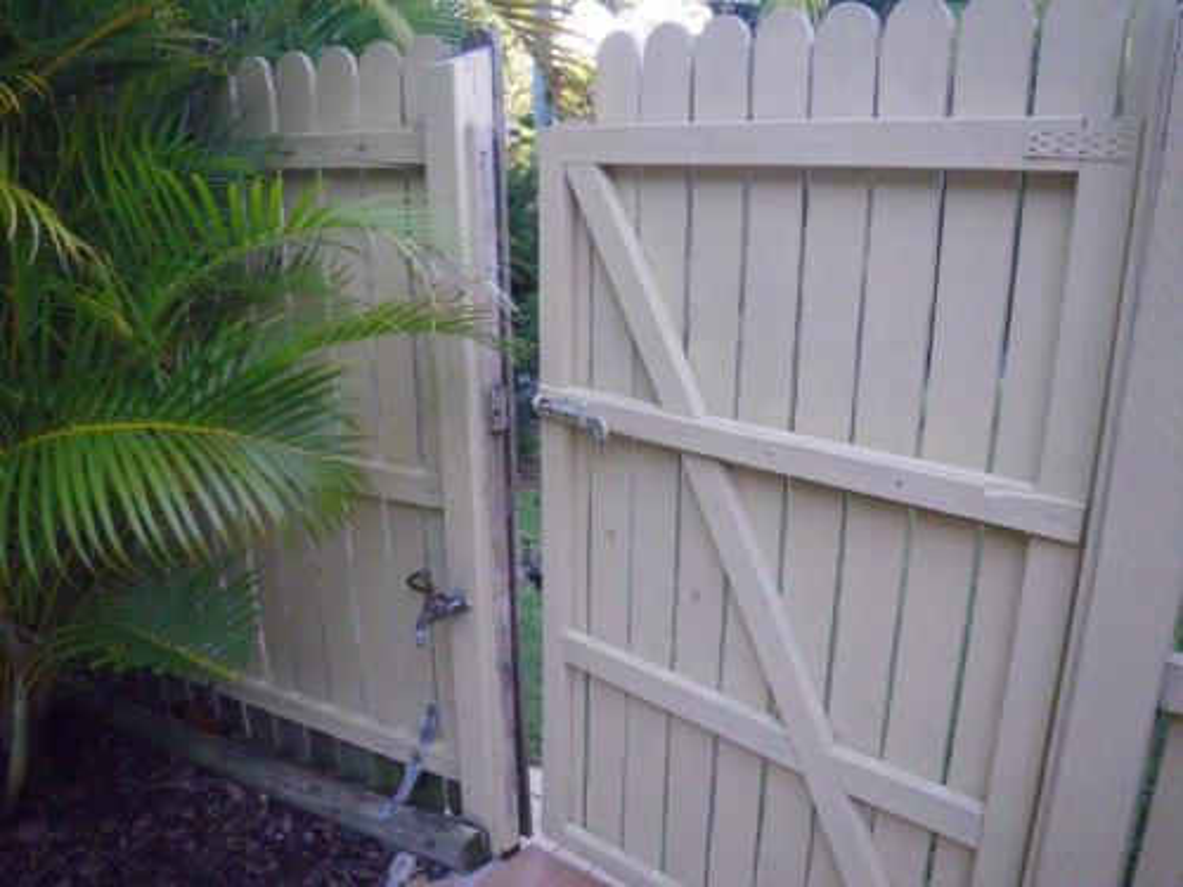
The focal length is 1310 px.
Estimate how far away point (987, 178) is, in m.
2.110
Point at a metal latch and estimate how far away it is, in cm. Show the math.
Position in the image: (415, 762)
Opposite edges: (389, 817), (438, 708)
Apparent size = √((438 − 389)² + (817 − 708)²) = 120 px
Real size ≈ 27.4 cm
Depth = focal length × real size / apparent size = 1310 × 27.4 / 120 = 299.1 cm
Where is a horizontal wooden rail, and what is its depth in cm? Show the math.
Position in the image: (855, 145)
Opposite edges: (547, 140), (1134, 145)
Apparent size = √((1134 − 547)² + (145 − 140)²) = 587 px
Real size ≈ 97.5 cm
Depth = focal length × real size / apparent size = 1310 × 97.5 / 587 = 217.6 cm
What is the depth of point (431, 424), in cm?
280.0
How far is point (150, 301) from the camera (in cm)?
239.2
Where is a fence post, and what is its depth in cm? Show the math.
Position in the image: (474, 448)
Opposite edges: (460, 57), (495, 852)
Apparent size = √((495 − 460)² + (852 − 57)²) = 796 px
Real size ≈ 168.1 cm
Depth = focal length × real size / apparent size = 1310 × 168.1 / 796 = 276.6 cm
